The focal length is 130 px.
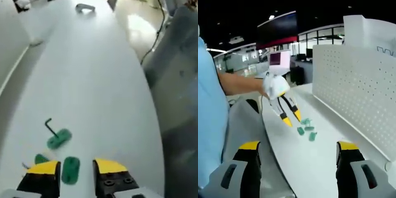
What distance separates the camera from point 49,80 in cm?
29.1

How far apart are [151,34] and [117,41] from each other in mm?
1980

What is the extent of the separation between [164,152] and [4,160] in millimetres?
292

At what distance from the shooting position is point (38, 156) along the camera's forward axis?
0.571ft

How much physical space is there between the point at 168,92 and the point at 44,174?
0.839ft

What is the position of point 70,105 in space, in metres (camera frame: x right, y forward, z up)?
(-0.055, 0.243, -0.013)

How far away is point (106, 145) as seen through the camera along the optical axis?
0.193m

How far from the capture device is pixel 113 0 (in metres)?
0.727

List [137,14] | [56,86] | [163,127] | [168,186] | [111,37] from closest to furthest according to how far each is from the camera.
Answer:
1. [168,186]
2. [163,127]
3. [56,86]
4. [111,37]
5. [137,14]

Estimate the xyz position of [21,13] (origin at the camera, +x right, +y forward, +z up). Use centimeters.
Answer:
(-94.9, 116.5, 115.0)

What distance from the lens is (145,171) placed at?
0.532 ft

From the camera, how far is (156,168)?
16.3cm

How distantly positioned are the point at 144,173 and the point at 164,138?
0.237 feet

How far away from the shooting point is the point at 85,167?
173mm

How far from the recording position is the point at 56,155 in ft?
0.608

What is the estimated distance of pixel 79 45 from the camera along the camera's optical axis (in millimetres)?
376

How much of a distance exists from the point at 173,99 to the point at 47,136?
25.1 centimetres

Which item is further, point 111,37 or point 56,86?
point 111,37

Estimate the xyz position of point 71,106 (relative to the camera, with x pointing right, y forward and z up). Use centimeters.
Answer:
(-5.3, 24.1, -1.5)

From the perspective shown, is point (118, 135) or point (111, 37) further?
point (111, 37)

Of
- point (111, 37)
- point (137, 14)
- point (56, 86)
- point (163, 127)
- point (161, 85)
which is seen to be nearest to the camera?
point (163, 127)

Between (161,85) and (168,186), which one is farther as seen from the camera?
(161,85)

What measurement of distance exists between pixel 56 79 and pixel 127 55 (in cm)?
19.4
